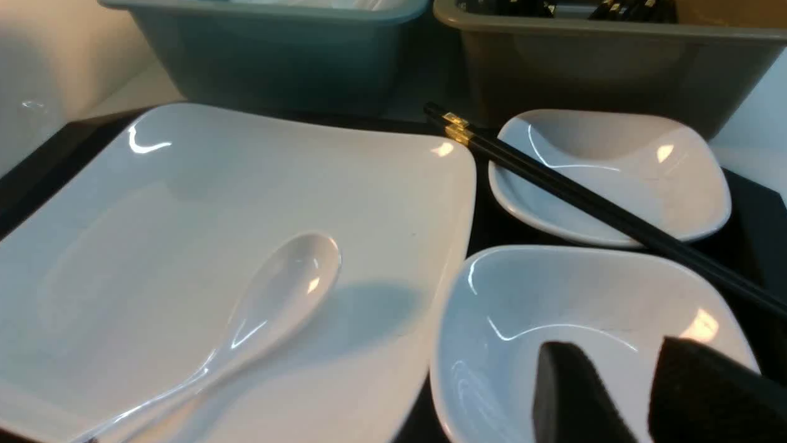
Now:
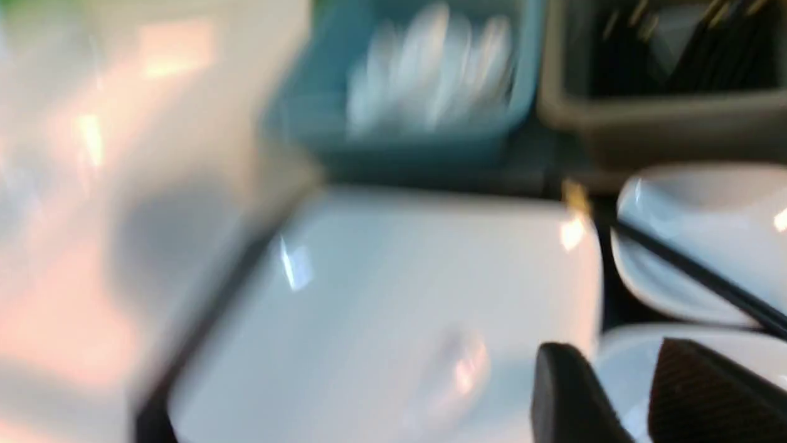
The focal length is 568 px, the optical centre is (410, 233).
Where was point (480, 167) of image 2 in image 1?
[360, 92]
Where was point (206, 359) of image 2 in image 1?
out of view
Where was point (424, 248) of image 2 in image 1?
[286, 164]
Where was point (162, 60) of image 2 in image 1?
out of view
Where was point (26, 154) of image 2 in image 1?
out of view
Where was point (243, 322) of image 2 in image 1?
[43, 218]
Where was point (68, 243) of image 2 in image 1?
out of view
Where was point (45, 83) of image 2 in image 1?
out of view
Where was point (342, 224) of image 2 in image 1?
[194, 134]
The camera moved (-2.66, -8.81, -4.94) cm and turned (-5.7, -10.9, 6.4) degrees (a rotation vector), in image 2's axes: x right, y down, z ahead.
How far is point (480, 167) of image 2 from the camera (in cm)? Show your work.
Match in image 1: (360, 92)
Lens distortion: small
With the camera's turn undone = (360, 92) rotated by (5.7, 10.9, -6.4) degrees = (449, 31)
Shift in y = 31 - 167 = -136 px
Pixels from centre = 31 - 233 = -202 px
Depth = (focal length * move down - pixels from centre * move ahead) / shift = (568 * (-8.81) - (-202) * (-4.94)) / (-136) = (-5004.08 - 997.88) / (-136) = -6001.96 / (-136) = 44.1 cm
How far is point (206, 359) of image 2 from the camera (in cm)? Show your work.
Match in image 1: out of view, so can't triangulate
Depth by eye ≈ 39.8 cm
